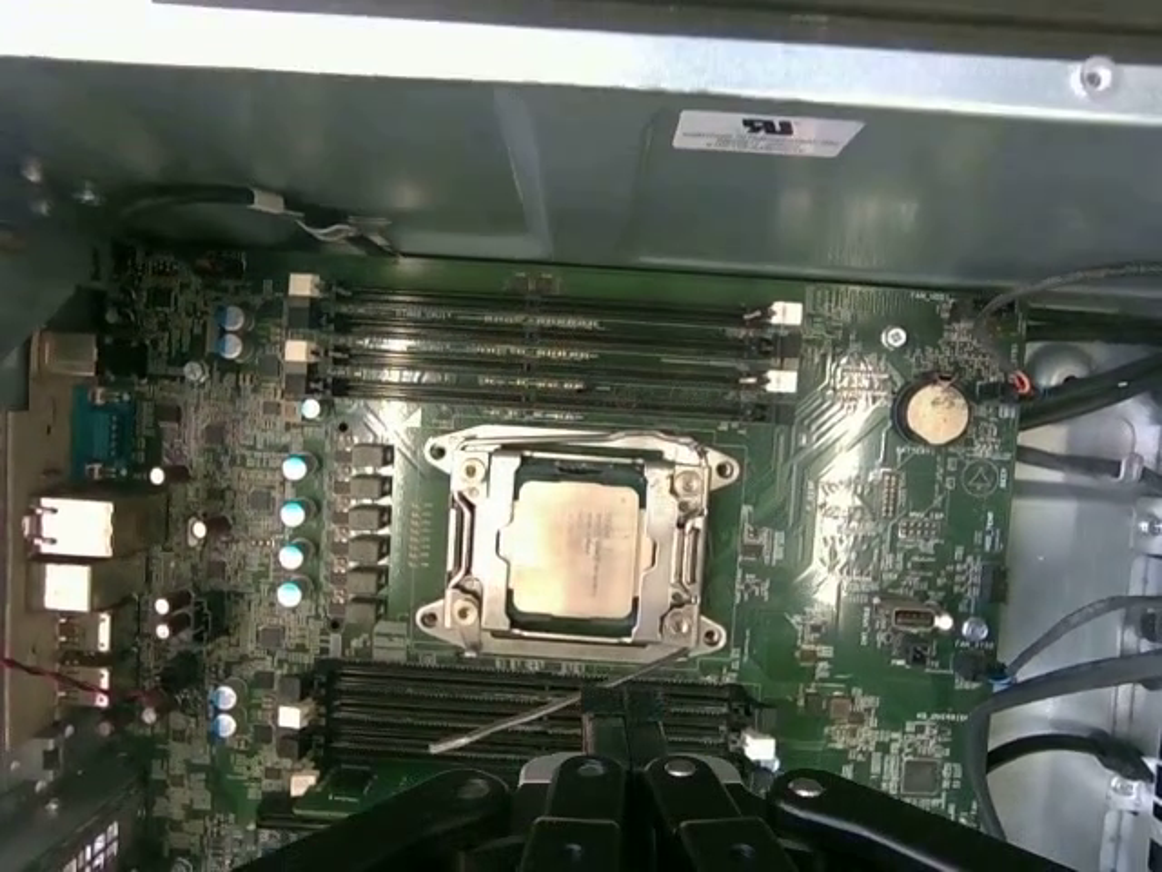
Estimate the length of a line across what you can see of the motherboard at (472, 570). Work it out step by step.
Physical size: about 28.8 cm
Edges: (144, 558), (1002, 590)
Size in the image = sqrt((1002 - 144)^2 + (590 - 558)^2) = 859 px
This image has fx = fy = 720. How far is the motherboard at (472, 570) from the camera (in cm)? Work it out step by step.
Distance from the camera = focal length * physical size / size in the image = 720 * 28.8 / 859 = 24.1 cm
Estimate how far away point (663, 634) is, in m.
0.24
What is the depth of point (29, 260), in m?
0.17
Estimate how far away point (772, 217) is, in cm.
17.6
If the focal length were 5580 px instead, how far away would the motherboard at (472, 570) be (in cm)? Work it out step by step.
Distance from the camera = focal length * physical size / size in the image = 5580 * 28.8 / 859 = 187.1 cm
